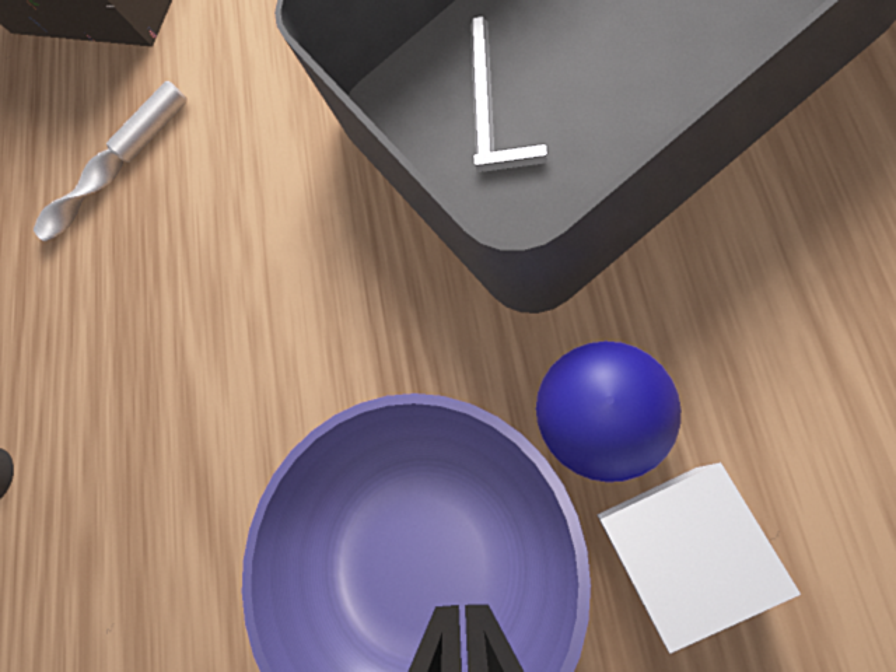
How much up-down offset separates the hex key from the TCP's approach line in the tool frame? Up: 11.8 centimeters.
Break down the path from the hand to the ball into its three gripper-frame parts. Right: 3.8 centimeters, then up: 2.6 centimeters, then forward: 4.9 centimeters.
How far to the side of the end effector does the drill bit lie? Left: 14.5 centimeters.
How far to the left or right of where the gripper is pointing is the bowl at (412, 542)? Left: 1.4 centimeters.
How far are you from the bin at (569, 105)? Measure from the fingertips. 18.0 centimeters.
sideways + vertical offset from gripper axis to pixel (661, 324) Right: 6.7 centimeters, then up: 4.3 centimeters.
